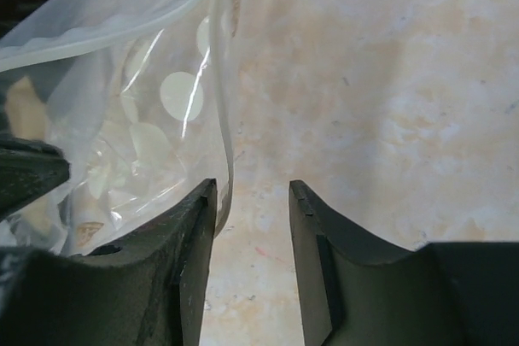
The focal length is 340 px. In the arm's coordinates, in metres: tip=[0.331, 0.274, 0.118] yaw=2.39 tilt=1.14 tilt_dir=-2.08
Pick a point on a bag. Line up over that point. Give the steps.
Bag: pixel (111, 76)
Spot straight below the gripper: (320, 199)
Gap right in the image ~ -0.202 m
Gap up in the image ~ 0.121 m
Image right, in the arm's axes = (cos(yaw), sin(yaw)) = (cos(2.39), sin(2.39)) = (-0.731, 0.683)
Image up, in the arm's axes = (-sin(yaw), cos(yaw)) = (-0.683, -0.731)
Move = gap right * image right + gap up * image up = -0.202 * (-0.731, 0.683) + 0.121 * (-0.683, -0.731) = (0.065, -0.226) m
New position = tip + move = (0.331, 0.274) + (0.065, -0.226) = (0.396, 0.048) m
Distance to move = sqrt(0.065**2 + (-0.226)**2) = 0.235 m
Lined up before moving (within 0.02 m)? 0.235 >= 0.02, so no
